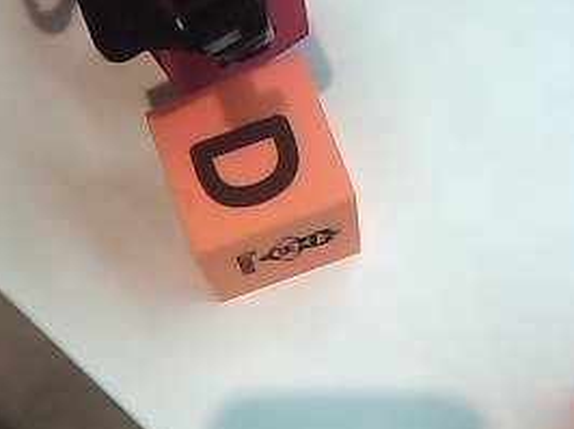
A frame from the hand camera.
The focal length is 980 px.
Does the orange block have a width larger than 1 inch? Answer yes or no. yes
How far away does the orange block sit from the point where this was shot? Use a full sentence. The image puts the orange block at a depth of 11.5 inches.
